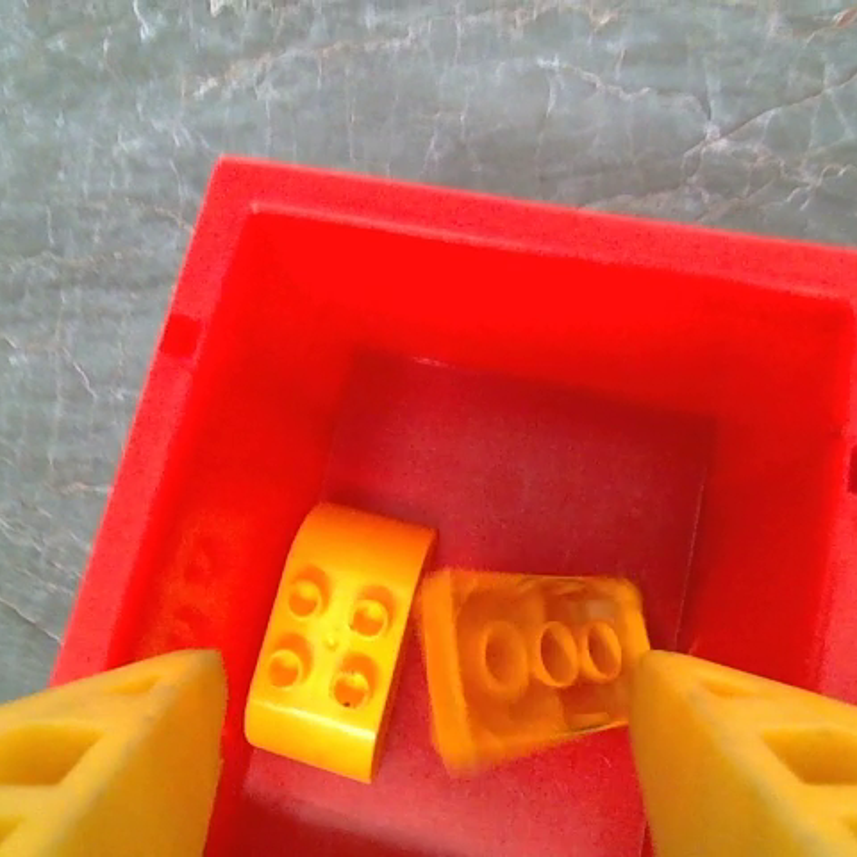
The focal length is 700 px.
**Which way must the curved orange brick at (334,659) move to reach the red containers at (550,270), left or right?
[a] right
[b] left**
[a] right

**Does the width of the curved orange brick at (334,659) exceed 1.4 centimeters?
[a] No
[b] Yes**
[b] Yes

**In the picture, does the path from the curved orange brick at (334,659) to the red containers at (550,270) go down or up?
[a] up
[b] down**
[a] up

